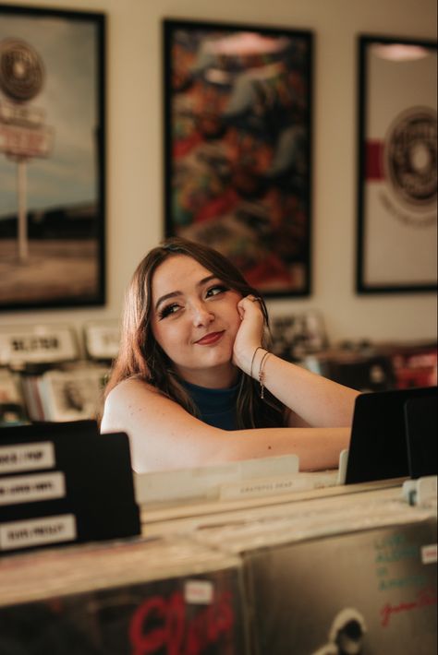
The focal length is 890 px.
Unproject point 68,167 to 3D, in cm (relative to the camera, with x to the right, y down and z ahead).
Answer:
(-64, -68, 375)

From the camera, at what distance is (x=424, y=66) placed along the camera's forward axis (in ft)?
14.7

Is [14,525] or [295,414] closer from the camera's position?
[14,525]

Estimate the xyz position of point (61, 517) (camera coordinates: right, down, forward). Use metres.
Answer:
(-0.17, 0.20, 0.95)

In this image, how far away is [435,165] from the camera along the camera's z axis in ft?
14.9

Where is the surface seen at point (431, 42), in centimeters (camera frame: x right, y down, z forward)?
(108, -145, 449)

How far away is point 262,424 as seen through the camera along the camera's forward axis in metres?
2.09

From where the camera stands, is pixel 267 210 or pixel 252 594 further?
pixel 267 210

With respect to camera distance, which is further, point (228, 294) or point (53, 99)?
point (53, 99)

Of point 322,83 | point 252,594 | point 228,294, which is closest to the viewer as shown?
point 252,594

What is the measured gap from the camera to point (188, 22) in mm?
3906

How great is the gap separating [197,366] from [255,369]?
0.13m

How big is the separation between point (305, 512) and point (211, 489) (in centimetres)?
12

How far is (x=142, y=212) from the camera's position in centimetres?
394

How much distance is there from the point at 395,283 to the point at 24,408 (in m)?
2.02

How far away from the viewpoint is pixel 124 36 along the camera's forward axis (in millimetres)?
3818

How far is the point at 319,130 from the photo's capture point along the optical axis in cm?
429

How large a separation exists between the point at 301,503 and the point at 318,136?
344 centimetres

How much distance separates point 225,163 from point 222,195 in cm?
15

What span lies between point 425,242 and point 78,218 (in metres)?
1.84

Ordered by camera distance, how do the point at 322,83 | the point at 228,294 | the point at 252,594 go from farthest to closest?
the point at 322,83 → the point at 228,294 → the point at 252,594

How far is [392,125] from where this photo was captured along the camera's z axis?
4.43 meters

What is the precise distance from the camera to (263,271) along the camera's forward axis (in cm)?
422
